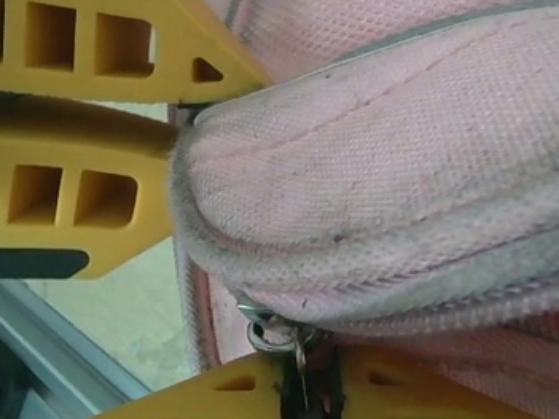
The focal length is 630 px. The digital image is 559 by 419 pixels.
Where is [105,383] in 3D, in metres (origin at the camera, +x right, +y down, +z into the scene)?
(-0.082, 0.082, 0.311)

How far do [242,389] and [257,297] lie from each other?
12 millimetres

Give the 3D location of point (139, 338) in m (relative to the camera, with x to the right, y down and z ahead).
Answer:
(-0.064, 0.059, 0.299)

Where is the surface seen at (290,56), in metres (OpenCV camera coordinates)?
(0.002, -0.033, 0.133)

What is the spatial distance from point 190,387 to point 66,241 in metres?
0.05

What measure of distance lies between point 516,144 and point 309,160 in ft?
0.10

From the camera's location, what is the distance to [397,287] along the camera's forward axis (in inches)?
2.76

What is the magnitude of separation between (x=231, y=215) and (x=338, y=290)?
0.080ft

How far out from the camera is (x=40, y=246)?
4.48 inches

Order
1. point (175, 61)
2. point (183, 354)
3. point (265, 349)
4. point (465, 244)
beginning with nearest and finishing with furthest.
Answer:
point (465, 244)
point (265, 349)
point (175, 61)
point (183, 354)

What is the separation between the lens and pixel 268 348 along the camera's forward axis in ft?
0.29

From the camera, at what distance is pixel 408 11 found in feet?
0.38

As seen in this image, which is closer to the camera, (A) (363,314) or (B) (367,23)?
(A) (363,314)

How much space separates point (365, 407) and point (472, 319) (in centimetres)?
1.6

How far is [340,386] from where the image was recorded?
0.08 metres

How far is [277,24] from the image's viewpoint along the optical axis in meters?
0.14

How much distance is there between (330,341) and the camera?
0.297 ft

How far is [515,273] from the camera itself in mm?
66

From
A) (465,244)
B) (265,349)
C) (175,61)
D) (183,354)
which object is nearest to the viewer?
(465,244)

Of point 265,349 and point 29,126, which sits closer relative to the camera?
point 265,349

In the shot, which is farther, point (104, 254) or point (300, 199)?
point (104, 254)

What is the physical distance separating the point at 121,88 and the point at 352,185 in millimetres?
49

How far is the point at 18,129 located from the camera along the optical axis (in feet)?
0.38
